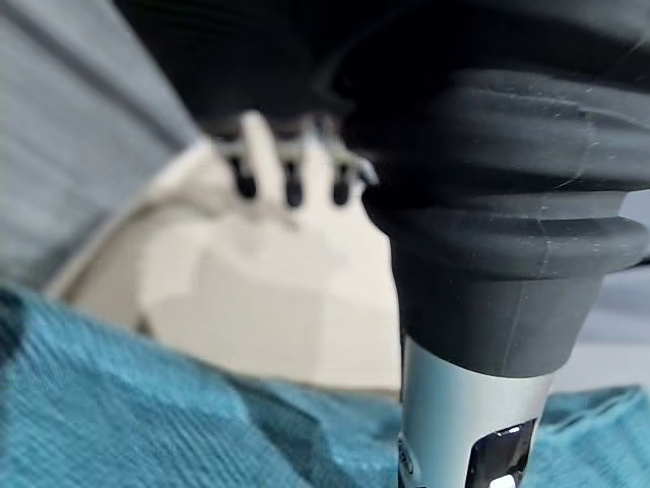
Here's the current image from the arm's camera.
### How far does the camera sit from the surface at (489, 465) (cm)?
8.5 cm.

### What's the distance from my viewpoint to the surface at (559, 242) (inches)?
2.3 in.

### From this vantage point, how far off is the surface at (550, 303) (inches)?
2.7 in.

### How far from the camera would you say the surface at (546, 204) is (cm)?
6.1 cm.

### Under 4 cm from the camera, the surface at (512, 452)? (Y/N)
N.

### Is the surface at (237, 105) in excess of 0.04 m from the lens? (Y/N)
Y.

